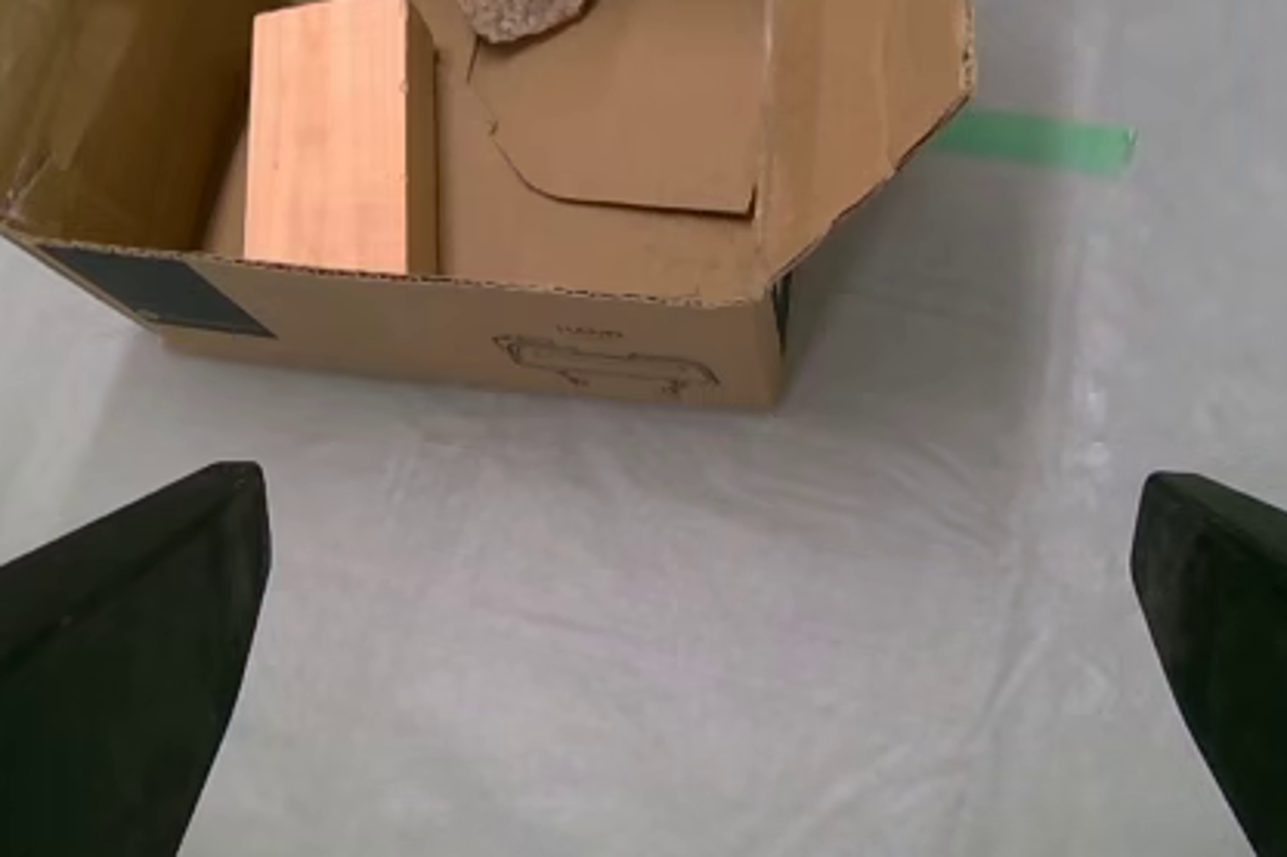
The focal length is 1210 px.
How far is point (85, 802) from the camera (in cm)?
7.7
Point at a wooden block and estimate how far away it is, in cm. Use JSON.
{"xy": [341, 69], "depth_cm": 42.3}
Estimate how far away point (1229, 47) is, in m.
0.409
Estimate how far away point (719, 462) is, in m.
0.389
